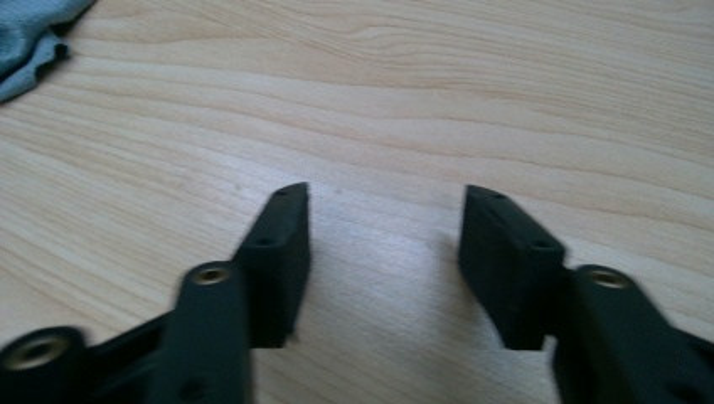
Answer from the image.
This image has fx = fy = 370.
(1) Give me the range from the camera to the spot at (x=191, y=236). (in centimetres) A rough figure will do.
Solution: 11 centimeters.
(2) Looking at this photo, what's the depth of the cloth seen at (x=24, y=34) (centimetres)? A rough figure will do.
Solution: 15 centimeters.
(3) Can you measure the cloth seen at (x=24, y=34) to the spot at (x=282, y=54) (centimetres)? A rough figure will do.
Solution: 11 centimeters.
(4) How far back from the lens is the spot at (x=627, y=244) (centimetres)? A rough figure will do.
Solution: 11 centimeters.
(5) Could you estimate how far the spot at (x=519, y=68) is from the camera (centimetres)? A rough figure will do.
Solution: 15 centimeters.
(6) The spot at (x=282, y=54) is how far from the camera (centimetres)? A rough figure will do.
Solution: 15 centimeters.
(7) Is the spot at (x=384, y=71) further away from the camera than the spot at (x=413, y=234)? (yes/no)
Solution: Yes.
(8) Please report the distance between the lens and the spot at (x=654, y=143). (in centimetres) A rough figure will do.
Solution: 13 centimeters.
